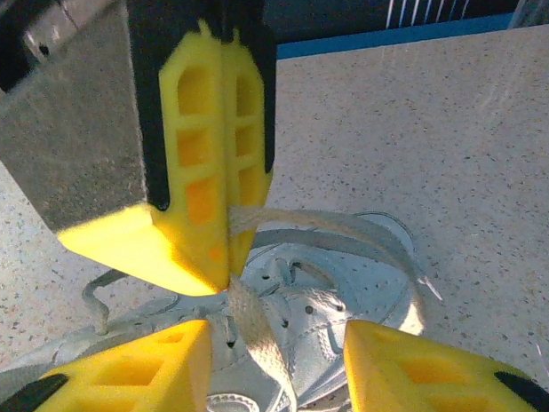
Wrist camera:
Q1. Give me the depth of pixel (479, 272). Reply in plain English.
A1. In this image, the depth of pixel (479, 272) is roughly 238 mm.

Q2. Give me the depth of pixel (218, 76). Reply in plain English.
A2. In this image, the depth of pixel (218, 76) is roughly 77 mm.

Q3. Give me the depth of pixel (224, 242). Reply in plain English.
A3. In this image, the depth of pixel (224, 242) is roughly 87 mm.

Q4. Give me the depth of pixel (113, 345). Reply in plain English.
A4. In this image, the depth of pixel (113, 345) is roughly 119 mm.

